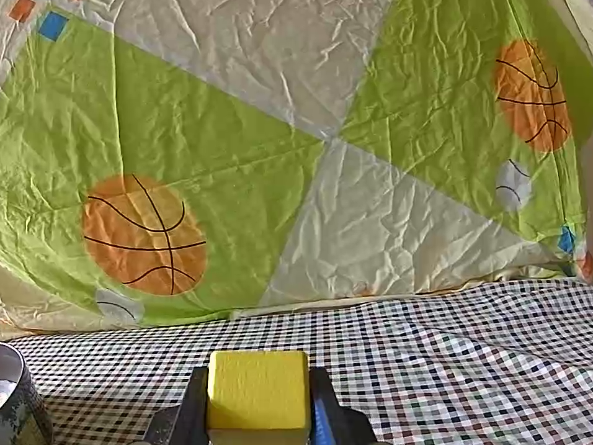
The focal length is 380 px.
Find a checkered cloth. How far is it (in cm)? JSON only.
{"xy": [543, 380], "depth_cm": 25.2}
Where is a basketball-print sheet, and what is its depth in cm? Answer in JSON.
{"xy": [191, 85], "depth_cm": 39.8}
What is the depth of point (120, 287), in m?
0.478
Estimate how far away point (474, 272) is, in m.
0.446
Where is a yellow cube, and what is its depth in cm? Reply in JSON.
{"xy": [257, 391], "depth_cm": 10.5}
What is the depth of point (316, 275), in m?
0.468
